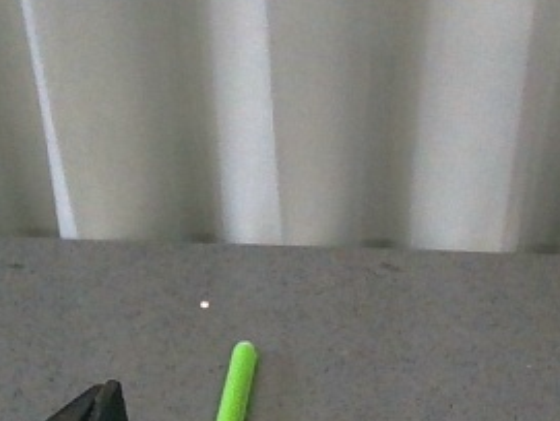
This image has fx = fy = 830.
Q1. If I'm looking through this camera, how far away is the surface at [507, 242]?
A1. 641 millimeters

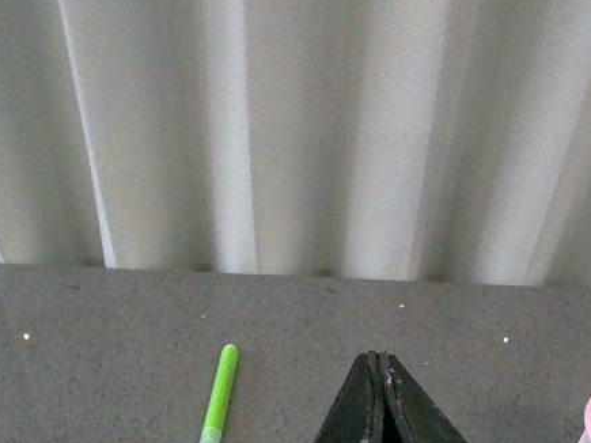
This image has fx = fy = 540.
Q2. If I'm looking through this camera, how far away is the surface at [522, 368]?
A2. 493 millimeters

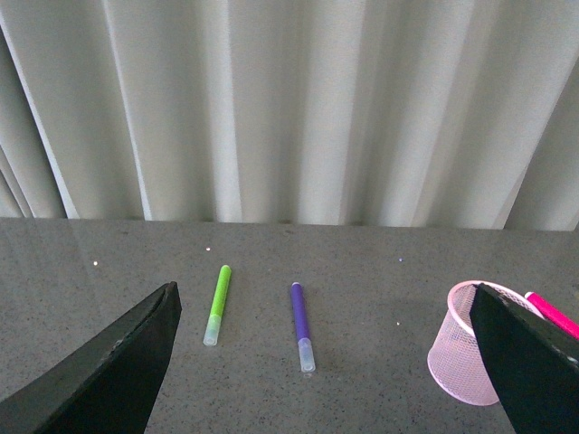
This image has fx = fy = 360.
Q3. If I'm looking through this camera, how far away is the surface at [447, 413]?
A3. 362 millimeters

